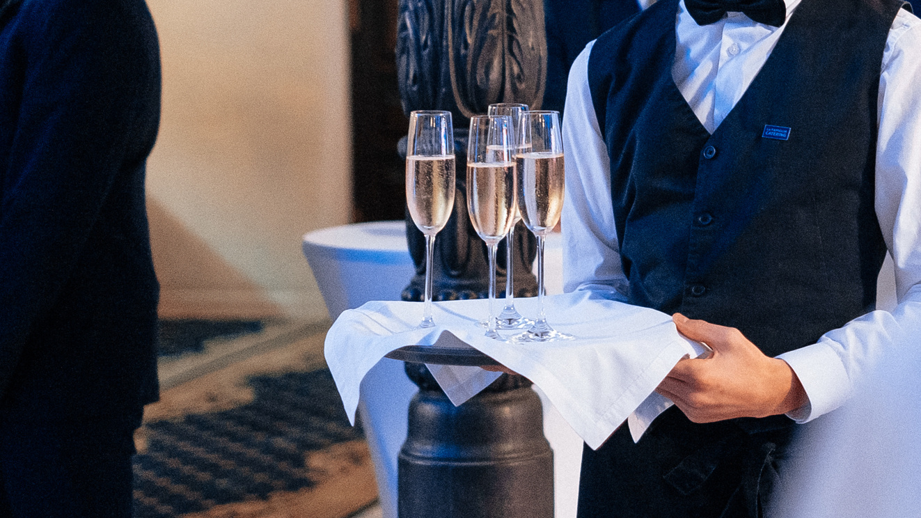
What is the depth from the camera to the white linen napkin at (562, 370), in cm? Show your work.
Edge pixels: (327, 335), (664, 377)
Real size across the view ≈ 34.7 cm
Size in the image = √((664 - 327)² + (377 - 335)²) = 340 px
Focal length ≈ 2620 px
Distance = focal length · real size / size in the image = 2620 · 34.7 / 340 = 267.4 cm
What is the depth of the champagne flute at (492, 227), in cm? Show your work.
Edge pixels: (489, 115), (499, 338)
Real size across the view ≈ 22.7 cm
Size in the image = √((499 - 489)² + (338 - 115)²) = 223 px
Distance = focal length · real size / size in the image = 2620 · 22.7 / 223 = 266.7 cm
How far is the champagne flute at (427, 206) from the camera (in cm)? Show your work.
Edge pixels: (431, 111), (430, 327)
Real size across the view ≈ 22.6 cm
Size in the image = √((431 - 430)² + (327 - 111)²) = 216 px
Distance = focal length · real size / size in the image = 2620 · 22.6 / 216 = 274.1 cm
